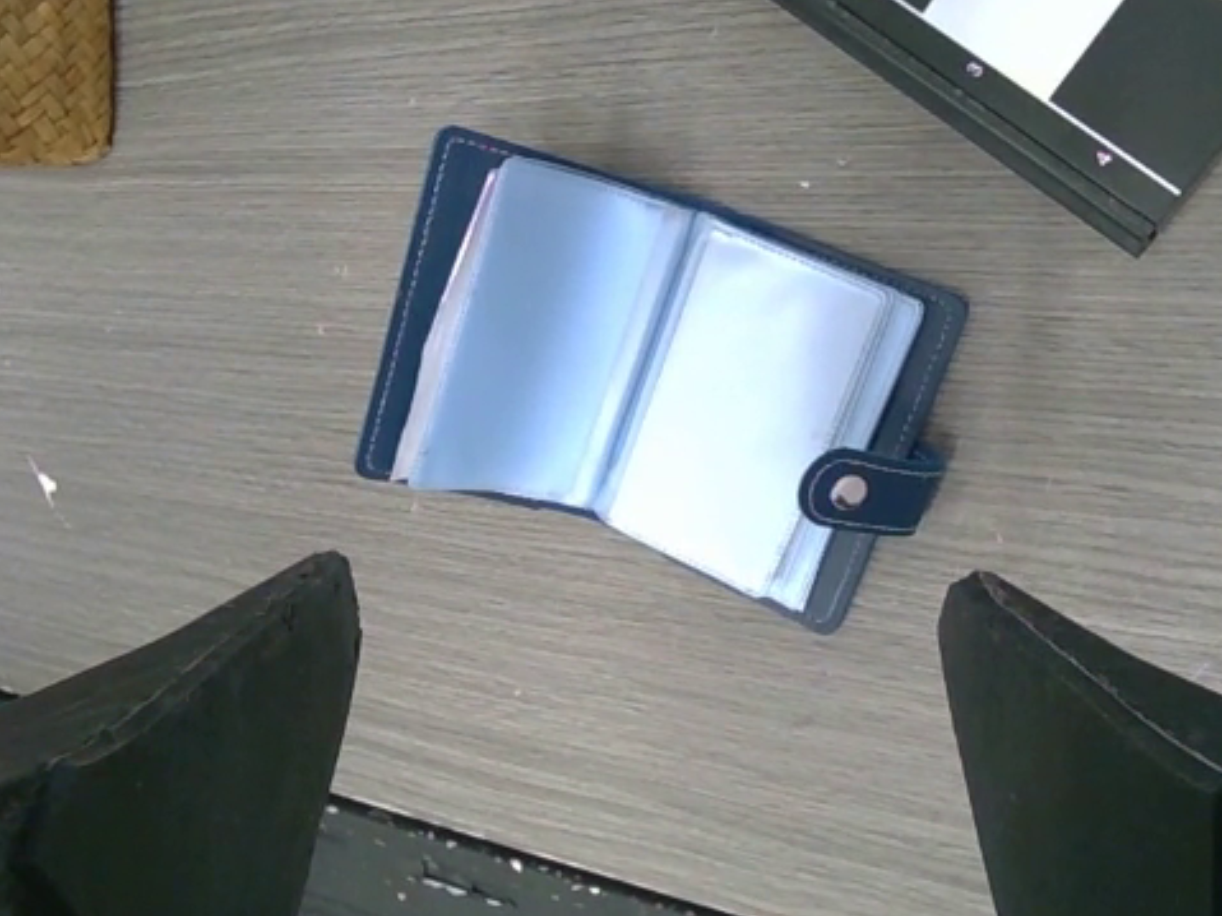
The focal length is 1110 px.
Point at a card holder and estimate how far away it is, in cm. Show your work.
Location: (690, 475)
Edges: (615, 526), (722, 209)
Apparent span = √((722 - 615)² + (526 - 209)²) = 335 px
Physical span ≈ 9.8 cm
Distance from the camera = focal length × physical span / apparent span = 1110 × 9.8 / 335 = 32.5 cm
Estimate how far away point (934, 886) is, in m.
0.32
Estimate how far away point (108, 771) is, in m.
0.08
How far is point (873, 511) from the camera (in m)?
0.28
